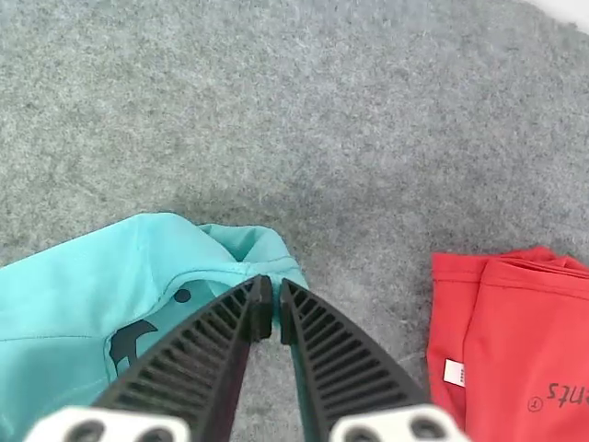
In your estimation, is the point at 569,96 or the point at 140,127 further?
the point at 569,96

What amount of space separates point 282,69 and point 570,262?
0.24m

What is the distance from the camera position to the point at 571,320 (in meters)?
0.28

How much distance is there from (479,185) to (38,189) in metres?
0.31

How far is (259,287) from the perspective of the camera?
13.0 centimetres

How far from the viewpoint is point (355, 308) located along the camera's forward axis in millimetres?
296

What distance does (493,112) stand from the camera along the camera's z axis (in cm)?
31.8

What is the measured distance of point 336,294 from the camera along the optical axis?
29.4 centimetres

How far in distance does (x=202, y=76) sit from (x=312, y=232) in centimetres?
13.4

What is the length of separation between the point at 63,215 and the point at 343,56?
224 millimetres

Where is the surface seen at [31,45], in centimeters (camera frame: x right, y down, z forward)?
(-18.3, -11.9, 27.9)

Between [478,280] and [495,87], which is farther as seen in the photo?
[495,87]

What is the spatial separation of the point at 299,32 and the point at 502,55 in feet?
0.52

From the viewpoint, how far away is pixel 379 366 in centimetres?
9.3

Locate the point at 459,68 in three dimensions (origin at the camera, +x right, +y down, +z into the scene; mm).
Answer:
(119, -116, 317)

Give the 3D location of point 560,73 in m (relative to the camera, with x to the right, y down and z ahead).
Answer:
(0.203, -0.117, 0.327)

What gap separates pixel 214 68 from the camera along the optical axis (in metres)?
0.29

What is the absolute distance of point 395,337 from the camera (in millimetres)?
298

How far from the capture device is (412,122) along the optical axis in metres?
0.31

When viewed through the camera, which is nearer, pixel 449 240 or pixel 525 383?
pixel 525 383

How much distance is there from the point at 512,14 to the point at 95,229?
0.35 metres
